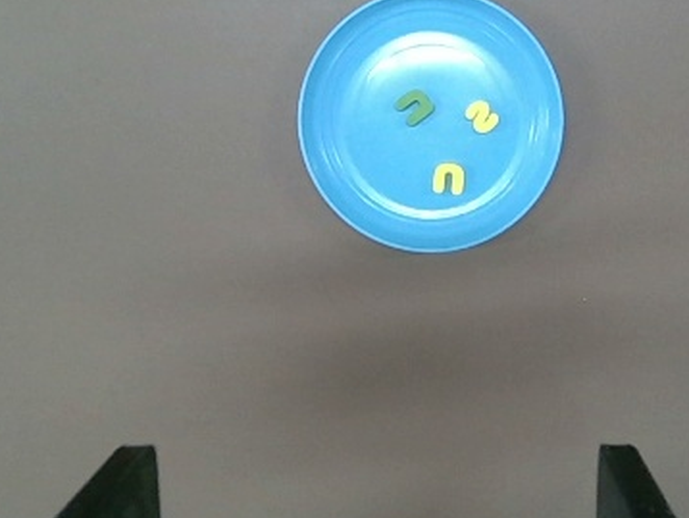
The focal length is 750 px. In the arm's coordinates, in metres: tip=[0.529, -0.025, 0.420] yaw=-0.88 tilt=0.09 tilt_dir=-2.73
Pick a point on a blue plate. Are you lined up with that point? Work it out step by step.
Blue plate: pixel (432, 99)
Going straight down, the gripper lands at: (427, 168)
Offset right in the picture ≈ 0.005 m
Offset up in the picture ≈ 0.053 m
Picture right, in the arm's axes = (cos(yaw), sin(yaw)) = (cos(-0.88), sin(-0.88)) = (0.637, -0.771)
Picture up, in the arm's axes = (-sin(yaw), cos(yaw)) = (0.771, 0.637)
Move = offset right × picture right + offset up × picture up = 0.005 × (0.637, -0.771) + 0.053 × (0.771, 0.637) = (0.044, 0.030) m
Target = tip + move = (0.529, -0.025) + (0.044, 0.030) = (0.573, 0.005) m
Distance to move = √(0.044² + 0.030²) = 0.053 m
Lined up (within 0.02 m)? 0.053 ≥ 0.02, so no
